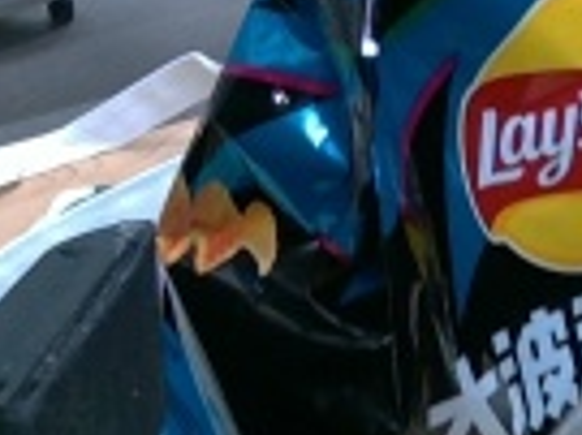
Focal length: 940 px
Estimate depth: the chip bag located at (424, 295). [centimetres] Roughly is fine. Answer in JSON.
Answer:
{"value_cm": 16}
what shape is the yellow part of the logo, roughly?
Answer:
rounded, like a circle
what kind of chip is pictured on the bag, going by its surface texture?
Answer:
wavy, ridged chips
Work out how far the chip bag located at (424, 295) is from the surface at (234, 307). [centimetres] Roughly is fine. Answer in JSON.
Answer:
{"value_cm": 3}
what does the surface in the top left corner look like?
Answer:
It's a plain dark grey surface, a bit blurry.
closer one? the surface at (234, 307) / the surface at (101, 144)
Answer in JSON.
Answer:
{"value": "surface at (234, 307)"}
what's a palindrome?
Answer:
It's a word or phrase that reads the same forwards and backwards, like "level".
